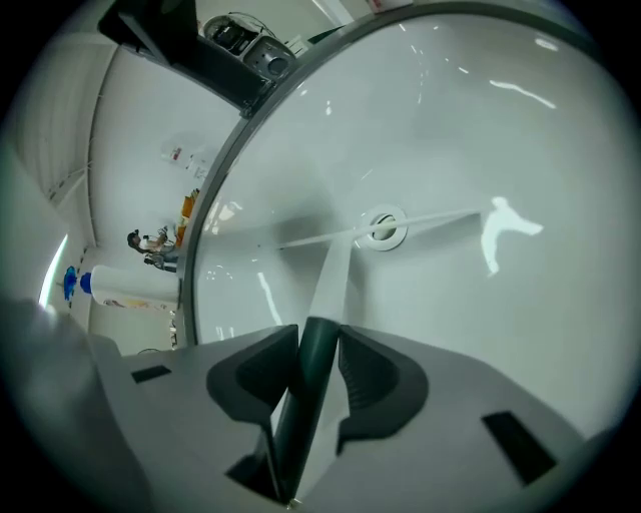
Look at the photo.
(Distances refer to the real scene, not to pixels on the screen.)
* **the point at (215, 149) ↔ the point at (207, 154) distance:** 0.15 m
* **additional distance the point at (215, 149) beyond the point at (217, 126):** 0.25 m
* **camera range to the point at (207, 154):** 1.68 m
